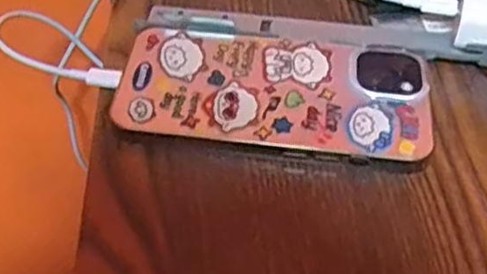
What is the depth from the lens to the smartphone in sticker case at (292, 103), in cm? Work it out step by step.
Edge pixels: (122, 75), (431, 111)
True size across the view ≈ 14.6 cm
Size in the image = √((431 - 122)² + (111 - 75)²) = 311 px
Focal length ≈ 670 px
Distance from the camera = focal length · true size / size in the image = 670 · 14.6 / 311 = 31.5 cm
